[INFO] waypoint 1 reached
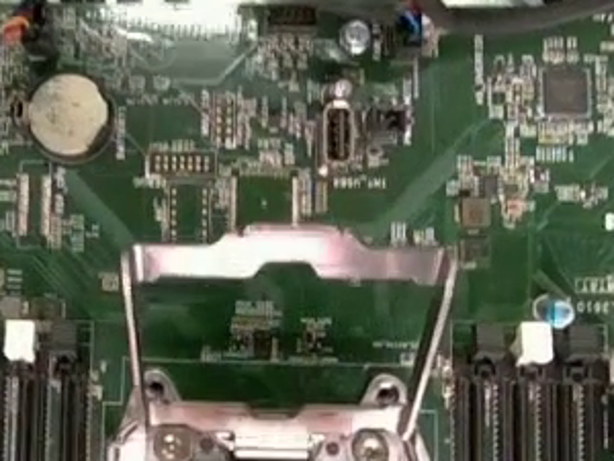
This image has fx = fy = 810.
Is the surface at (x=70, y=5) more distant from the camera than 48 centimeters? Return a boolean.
false
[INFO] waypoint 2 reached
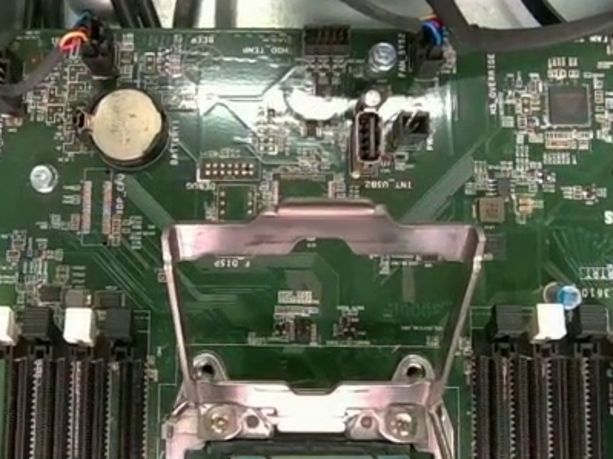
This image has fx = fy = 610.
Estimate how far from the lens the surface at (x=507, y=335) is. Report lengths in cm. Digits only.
14.9
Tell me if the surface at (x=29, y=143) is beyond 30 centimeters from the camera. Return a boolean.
false
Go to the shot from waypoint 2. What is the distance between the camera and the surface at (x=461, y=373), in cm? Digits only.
16.3
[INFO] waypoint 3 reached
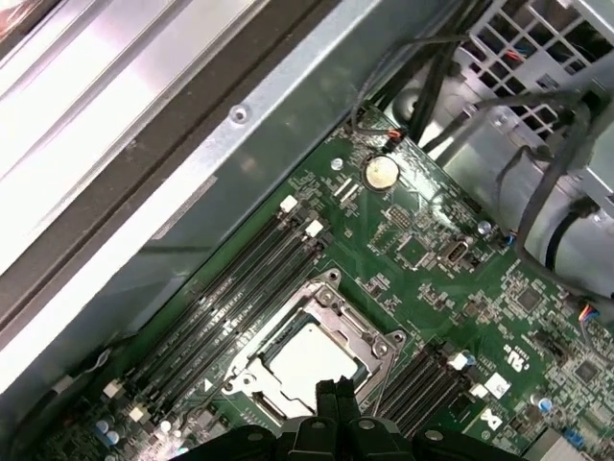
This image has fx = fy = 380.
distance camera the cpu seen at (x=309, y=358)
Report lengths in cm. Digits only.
22.7
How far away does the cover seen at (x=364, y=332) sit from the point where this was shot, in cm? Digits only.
22.9
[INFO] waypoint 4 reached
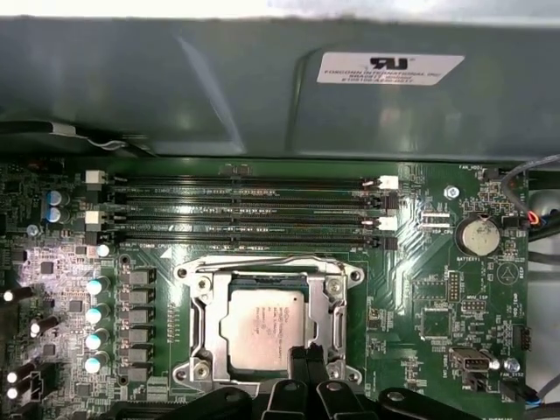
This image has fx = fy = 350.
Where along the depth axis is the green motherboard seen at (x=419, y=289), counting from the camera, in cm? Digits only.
18.9
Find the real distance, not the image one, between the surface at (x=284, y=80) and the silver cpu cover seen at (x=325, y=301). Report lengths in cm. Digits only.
12.5
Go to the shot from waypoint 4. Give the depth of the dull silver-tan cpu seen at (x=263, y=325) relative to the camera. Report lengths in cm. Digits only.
18.1
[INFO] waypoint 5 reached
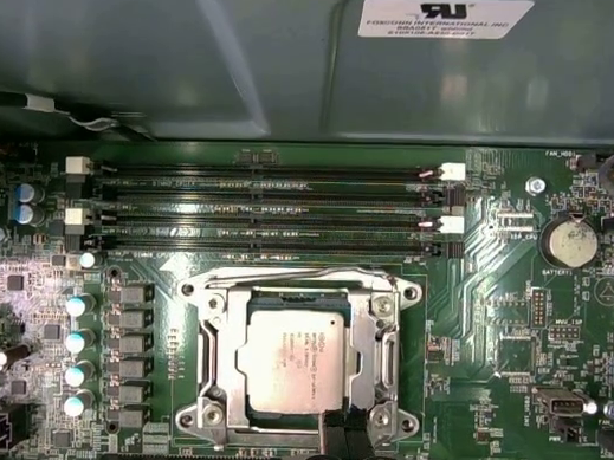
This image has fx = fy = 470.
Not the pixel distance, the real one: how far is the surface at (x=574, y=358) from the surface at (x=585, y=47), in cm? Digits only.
14.5
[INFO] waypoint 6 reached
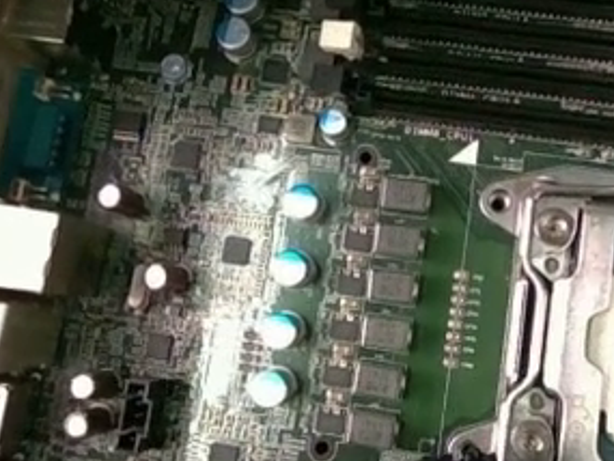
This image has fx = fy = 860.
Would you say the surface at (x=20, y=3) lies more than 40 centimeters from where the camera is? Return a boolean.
false
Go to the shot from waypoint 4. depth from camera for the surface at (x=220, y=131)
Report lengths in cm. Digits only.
15.3
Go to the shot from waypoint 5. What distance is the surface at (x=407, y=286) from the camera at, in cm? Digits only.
19.6
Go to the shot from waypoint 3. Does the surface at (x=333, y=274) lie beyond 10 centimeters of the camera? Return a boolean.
true
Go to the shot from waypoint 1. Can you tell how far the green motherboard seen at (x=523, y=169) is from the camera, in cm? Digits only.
20.7
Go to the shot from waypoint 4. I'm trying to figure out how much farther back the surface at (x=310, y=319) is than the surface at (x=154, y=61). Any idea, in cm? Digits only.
10.1
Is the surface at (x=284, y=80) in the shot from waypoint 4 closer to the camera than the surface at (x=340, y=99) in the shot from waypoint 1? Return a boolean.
true
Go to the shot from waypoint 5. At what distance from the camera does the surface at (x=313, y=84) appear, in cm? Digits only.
12.9
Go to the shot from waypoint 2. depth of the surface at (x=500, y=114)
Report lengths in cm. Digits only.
17.3
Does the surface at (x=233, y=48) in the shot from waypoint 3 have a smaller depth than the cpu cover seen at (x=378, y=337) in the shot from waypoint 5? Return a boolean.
true
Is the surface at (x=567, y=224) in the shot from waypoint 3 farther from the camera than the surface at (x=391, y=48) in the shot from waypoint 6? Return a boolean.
true
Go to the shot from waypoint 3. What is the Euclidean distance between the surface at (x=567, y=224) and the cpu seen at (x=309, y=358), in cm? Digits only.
18.5
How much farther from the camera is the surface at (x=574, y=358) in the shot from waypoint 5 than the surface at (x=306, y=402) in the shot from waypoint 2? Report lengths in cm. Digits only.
4.5
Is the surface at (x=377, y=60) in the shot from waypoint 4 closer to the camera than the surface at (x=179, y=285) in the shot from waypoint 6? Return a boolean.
true
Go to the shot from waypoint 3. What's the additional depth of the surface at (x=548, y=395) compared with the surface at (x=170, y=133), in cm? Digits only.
14.9
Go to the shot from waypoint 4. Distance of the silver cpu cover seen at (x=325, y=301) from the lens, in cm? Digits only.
18.1
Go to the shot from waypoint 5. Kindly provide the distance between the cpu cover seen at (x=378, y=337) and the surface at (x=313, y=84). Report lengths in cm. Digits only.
10.9
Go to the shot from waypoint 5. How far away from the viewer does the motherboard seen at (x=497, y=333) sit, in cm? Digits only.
19.7
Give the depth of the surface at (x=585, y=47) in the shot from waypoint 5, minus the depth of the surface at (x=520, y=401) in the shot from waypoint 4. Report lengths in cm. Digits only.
-7.4
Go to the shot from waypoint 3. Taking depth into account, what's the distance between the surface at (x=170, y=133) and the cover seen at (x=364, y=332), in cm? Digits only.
17.7
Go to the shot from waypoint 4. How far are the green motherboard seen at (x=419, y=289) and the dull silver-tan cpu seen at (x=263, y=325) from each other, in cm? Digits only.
8.7
